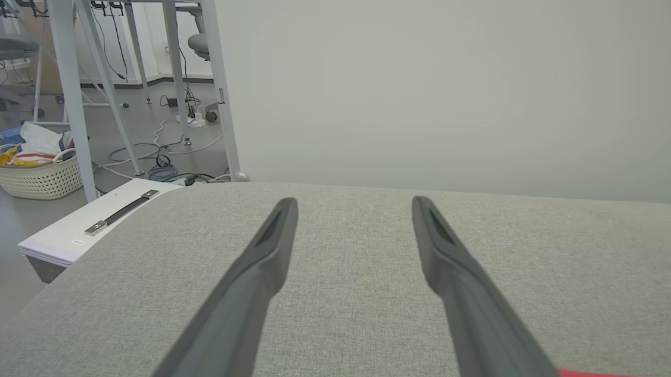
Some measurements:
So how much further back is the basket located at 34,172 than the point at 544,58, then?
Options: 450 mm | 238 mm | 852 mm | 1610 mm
450 mm
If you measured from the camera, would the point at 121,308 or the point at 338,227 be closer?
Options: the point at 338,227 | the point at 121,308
the point at 121,308
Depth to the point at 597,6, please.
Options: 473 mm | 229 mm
473 mm
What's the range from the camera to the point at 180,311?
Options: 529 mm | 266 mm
266 mm
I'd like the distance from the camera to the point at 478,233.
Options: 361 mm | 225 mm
361 mm
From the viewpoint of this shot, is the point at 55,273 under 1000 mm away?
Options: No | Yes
Yes
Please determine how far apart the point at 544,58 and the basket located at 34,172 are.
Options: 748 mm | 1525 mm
1525 mm
